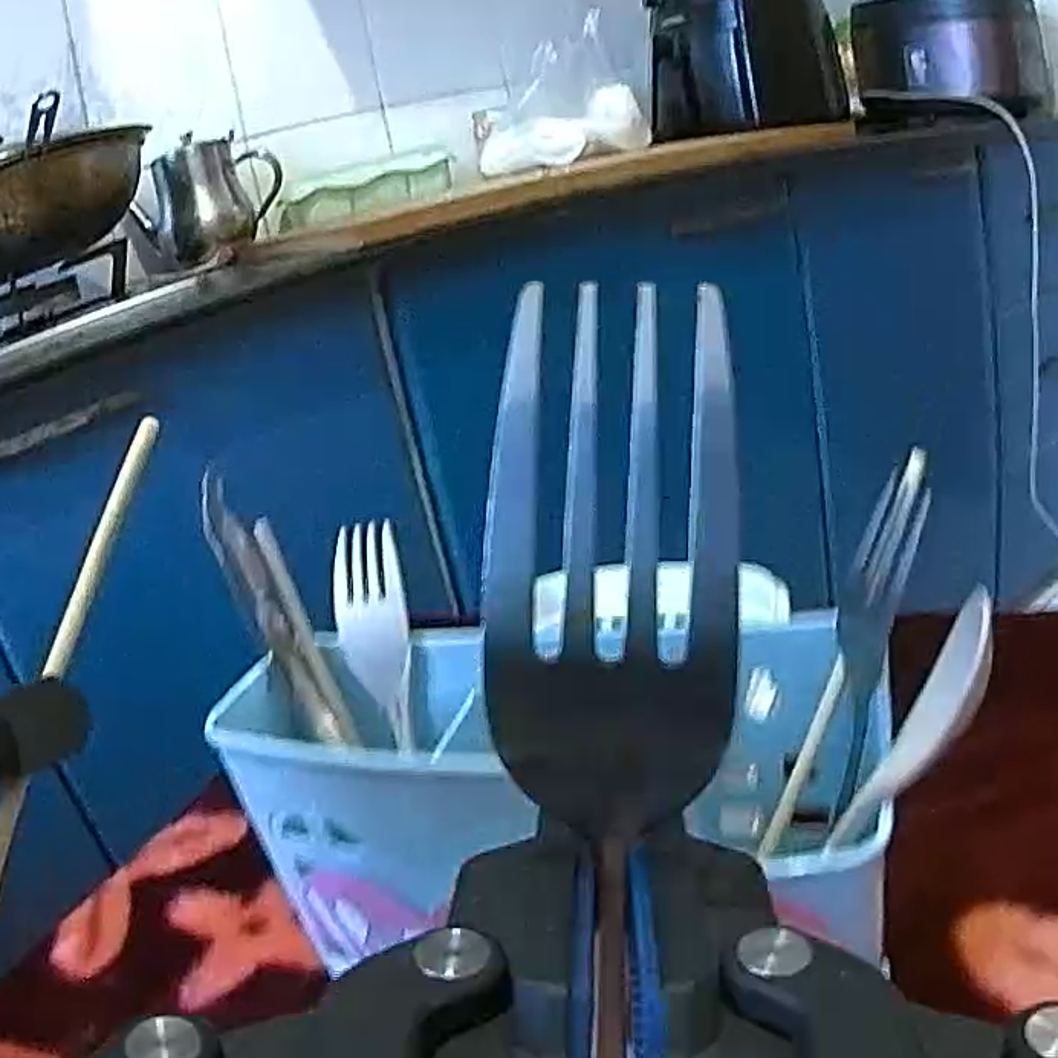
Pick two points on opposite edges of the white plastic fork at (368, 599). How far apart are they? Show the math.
True size ~ 6.7 cm
Edges: (358, 525), (386, 726)
Size in the image = sqrt((386 - 358)**2 + (726 - 525)**2) = 203 px
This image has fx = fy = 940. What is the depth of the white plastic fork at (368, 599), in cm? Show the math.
Depth = focal length * true size / size in the image = 940 * 6.7 / 203 = 31.0 cm
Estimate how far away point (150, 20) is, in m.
0.96
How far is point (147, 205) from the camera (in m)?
1.00
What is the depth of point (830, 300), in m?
1.01
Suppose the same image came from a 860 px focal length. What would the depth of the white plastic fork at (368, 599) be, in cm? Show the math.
Depth = focal length * true size / size in the image = 860 * 6.7 / 203 = 28.4 cm
